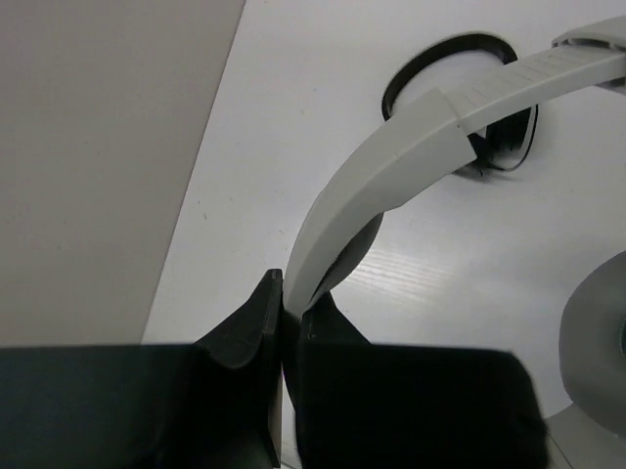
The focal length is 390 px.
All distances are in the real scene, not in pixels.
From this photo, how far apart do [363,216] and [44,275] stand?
46.2 centimetres

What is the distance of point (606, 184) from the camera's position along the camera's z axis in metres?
0.378

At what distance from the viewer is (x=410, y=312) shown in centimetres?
42.8

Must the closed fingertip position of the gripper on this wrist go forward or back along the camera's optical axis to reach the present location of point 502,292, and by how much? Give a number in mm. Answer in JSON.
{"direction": "forward", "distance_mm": 247}

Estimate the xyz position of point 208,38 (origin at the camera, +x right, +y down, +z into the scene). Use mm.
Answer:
(-152, -292, 557)

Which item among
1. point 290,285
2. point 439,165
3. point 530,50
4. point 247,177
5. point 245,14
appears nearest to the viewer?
point 439,165

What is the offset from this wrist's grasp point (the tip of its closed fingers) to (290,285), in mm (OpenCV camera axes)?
(0, -5, -52)

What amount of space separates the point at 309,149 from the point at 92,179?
0.876 ft

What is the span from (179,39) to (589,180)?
0.522m

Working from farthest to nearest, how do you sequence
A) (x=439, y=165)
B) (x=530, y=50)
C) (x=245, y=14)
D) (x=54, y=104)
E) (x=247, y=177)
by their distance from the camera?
(x=245, y=14), (x=247, y=177), (x=530, y=50), (x=54, y=104), (x=439, y=165)

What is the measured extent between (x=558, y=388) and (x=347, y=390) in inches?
16.81

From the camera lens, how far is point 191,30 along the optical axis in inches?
20.81

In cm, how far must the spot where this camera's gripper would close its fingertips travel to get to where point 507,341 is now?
32.5

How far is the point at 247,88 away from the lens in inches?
22.37

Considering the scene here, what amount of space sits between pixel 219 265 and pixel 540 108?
17.07 inches

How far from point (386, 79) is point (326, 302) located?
44.8 cm

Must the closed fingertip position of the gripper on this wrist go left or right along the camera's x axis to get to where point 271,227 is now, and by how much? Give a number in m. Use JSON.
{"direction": "left", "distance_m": 0.049}

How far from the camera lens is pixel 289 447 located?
457mm

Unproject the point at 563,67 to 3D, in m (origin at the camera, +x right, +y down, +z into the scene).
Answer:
(0.048, -0.033, 0.073)

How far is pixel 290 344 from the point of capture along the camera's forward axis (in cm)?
10.6

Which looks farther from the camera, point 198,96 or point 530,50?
point 198,96

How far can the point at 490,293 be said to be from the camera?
40.0cm

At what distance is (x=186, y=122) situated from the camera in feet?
1.823

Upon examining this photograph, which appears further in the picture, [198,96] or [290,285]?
[198,96]

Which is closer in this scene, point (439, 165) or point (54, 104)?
point (439, 165)

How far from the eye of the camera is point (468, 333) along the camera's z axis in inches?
15.84

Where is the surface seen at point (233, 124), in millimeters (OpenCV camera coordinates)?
(-118, -168, 567)
